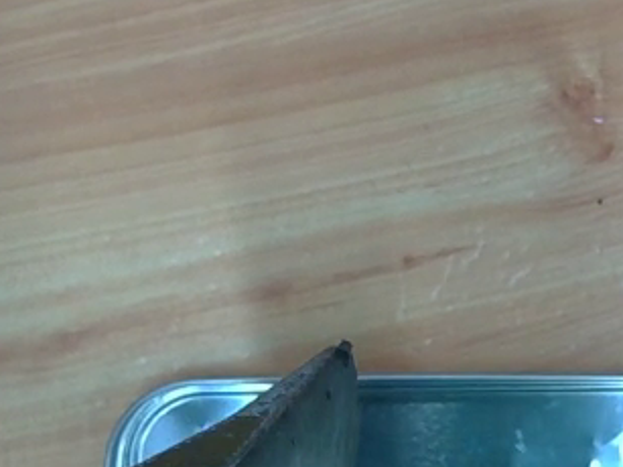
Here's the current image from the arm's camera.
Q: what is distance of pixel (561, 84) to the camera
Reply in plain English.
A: The distance between the lens and pixel (561, 84) is 9.9in.
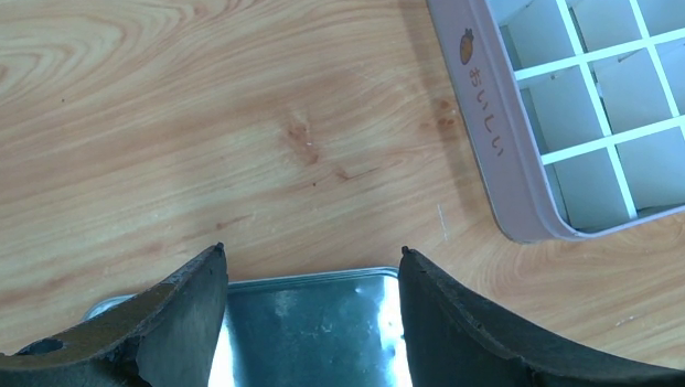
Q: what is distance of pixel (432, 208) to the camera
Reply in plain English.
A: The distance between the lens and pixel (432, 208) is 11.3in.
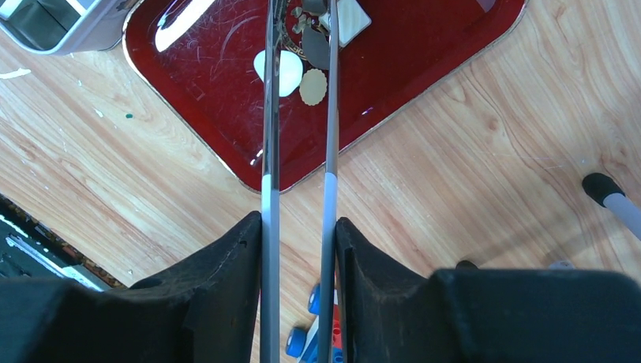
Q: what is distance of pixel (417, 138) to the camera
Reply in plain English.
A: The distance between the lens and pixel (417, 138) is 10.7in.
